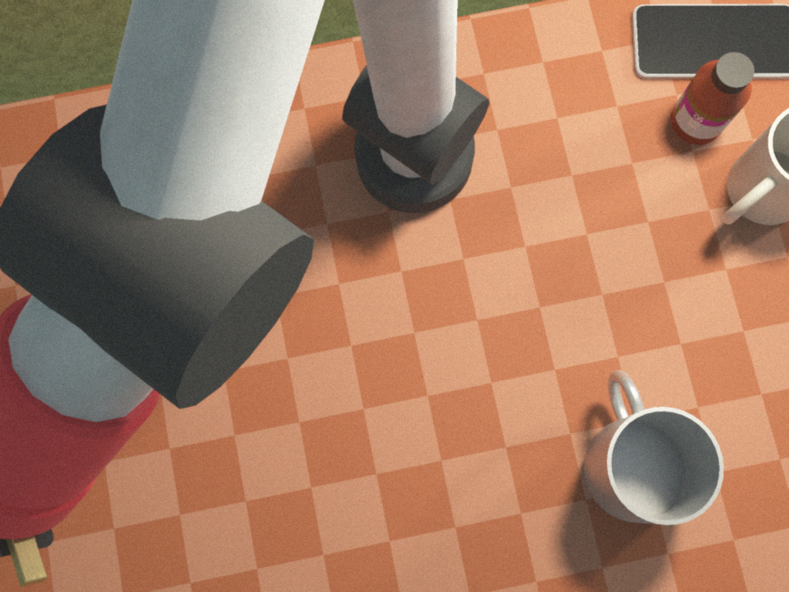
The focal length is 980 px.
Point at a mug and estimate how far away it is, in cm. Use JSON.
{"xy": [652, 462], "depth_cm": 80.7}
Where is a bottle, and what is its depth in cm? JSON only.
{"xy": [713, 99], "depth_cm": 79.2}
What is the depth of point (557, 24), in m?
0.90
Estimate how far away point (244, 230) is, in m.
0.33
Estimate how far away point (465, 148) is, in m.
0.83
